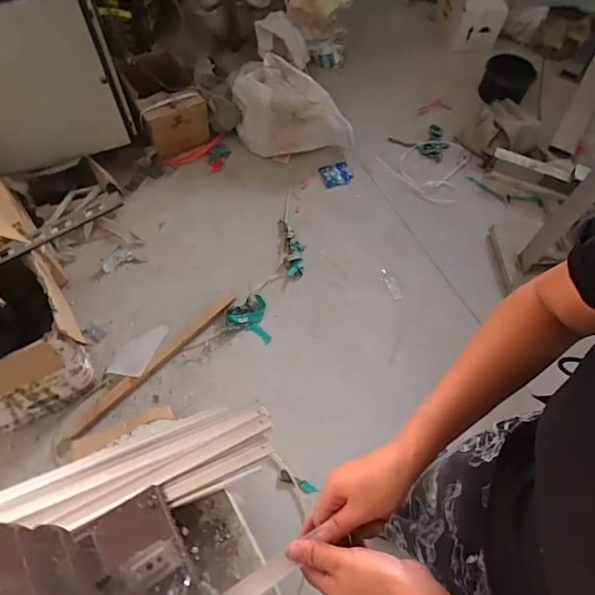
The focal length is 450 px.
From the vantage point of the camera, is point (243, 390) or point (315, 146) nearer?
point (243, 390)

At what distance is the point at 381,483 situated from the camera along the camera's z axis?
42.3 cm

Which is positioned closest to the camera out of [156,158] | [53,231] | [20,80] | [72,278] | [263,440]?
[263,440]

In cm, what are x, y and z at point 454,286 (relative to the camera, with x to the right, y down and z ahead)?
(58.7, -4.2, 168.7)

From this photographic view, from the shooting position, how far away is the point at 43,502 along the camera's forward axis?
48.5cm

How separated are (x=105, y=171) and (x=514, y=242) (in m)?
1.593

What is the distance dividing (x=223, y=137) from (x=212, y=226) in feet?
1.324

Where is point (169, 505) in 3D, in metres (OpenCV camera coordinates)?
(-0.140, 0.228, 0.494)

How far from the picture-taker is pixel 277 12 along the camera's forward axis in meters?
1.892

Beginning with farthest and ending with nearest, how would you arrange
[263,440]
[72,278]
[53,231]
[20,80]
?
[72,278], [20,80], [53,231], [263,440]

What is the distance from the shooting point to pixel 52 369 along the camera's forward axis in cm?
126.1

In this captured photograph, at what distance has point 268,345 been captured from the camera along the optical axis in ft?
5.148

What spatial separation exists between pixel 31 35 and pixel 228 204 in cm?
82.5

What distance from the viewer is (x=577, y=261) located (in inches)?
13.73

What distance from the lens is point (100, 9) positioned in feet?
6.161

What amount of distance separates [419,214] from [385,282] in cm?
35.1

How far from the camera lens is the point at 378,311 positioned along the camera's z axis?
1615mm

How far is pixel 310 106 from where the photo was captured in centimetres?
176.9

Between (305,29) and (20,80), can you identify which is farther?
(305,29)

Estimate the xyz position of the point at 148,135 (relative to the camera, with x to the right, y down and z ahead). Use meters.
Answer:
(-0.584, -0.636, 1.771)

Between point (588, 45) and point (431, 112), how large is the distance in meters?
0.904

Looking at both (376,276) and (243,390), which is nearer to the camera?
(243,390)

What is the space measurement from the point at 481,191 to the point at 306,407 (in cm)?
110.7
